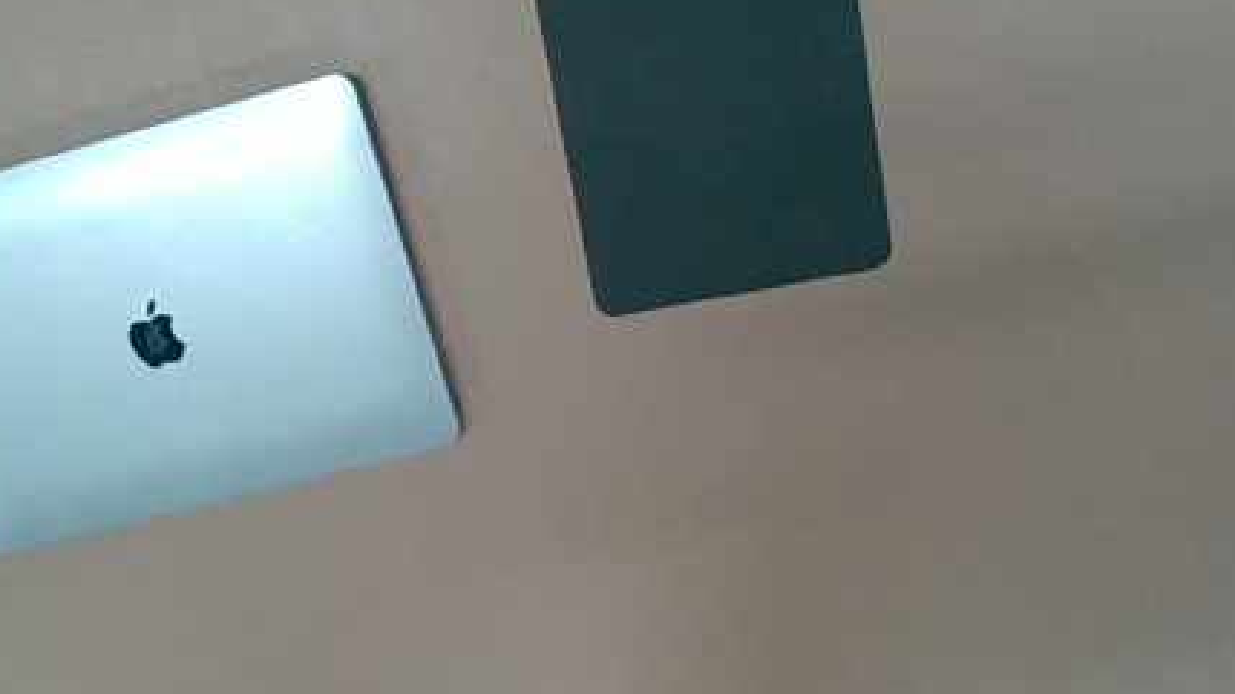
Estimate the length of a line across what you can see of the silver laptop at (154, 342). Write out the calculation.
Actual span ≈ 21.0 cm
Edge pixels: (97, 145), (201, 502)
Apparent span = √((201 − 97)² + (502 − 145)²) = 372 px
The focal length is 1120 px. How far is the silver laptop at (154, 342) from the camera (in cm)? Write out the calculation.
Depth = focal length × actual span / apparent span = 1120 × 21.0 / 372 = 63.2 cm
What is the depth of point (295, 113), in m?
0.595
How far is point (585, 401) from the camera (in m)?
0.639
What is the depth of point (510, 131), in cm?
60.2
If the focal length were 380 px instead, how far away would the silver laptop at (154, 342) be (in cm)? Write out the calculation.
Depth = focal length × actual span / apparent span = 380 × 21.0 / 372 = 21.5 cm
